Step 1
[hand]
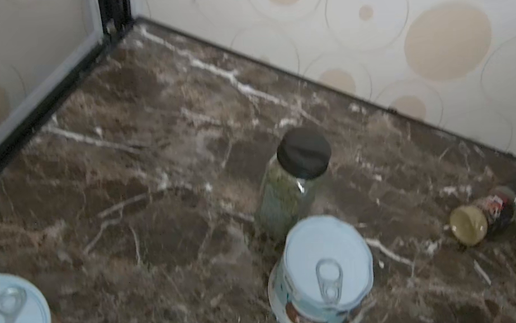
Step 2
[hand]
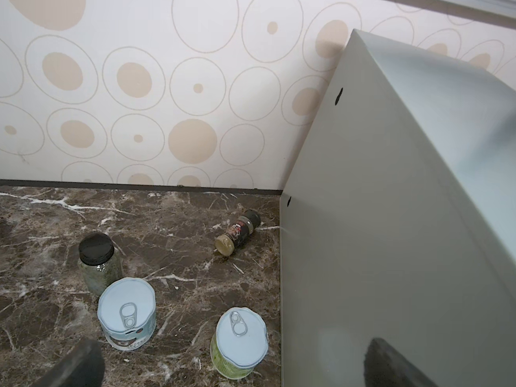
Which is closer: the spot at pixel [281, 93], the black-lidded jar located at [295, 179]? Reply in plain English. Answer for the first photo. The nearer one is the black-lidded jar located at [295, 179].
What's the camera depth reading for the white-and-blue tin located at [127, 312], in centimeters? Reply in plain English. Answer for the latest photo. Depth: 33.2cm.
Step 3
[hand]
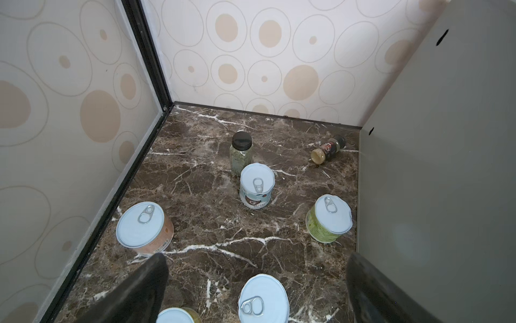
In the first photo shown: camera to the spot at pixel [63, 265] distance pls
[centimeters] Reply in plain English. 32.1cm.
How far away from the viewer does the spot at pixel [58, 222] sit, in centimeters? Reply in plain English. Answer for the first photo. The depth is 34.2cm.
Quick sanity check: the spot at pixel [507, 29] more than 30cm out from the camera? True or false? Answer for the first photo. True.
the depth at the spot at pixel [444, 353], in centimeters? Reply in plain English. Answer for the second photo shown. Around 15.8cm.
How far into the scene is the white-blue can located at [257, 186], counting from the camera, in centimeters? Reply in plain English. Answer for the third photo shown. I'd say 37.4cm.
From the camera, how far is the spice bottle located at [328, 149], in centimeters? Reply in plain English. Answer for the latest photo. About 48.5cm from the camera.
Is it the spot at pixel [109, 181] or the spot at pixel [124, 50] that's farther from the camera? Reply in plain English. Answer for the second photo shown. That would be the spot at pixel [109, 181].
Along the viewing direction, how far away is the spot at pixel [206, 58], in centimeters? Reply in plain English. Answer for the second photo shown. Its depth is about 46.4cm.
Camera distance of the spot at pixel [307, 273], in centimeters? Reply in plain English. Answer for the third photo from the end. Close to 28.3cm.
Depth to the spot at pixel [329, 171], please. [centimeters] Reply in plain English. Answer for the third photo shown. About 49.1cm from the camera.
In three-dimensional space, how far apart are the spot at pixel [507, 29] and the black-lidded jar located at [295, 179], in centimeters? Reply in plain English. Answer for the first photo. 34.7cm
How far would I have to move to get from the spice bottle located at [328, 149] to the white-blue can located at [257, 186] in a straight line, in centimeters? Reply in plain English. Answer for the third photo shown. Roughly 23.4cm in a straight line.
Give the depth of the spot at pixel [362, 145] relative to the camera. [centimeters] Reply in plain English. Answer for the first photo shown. 46.1cm or so.
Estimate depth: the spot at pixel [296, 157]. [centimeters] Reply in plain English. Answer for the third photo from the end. About 28.9cm from the camera.
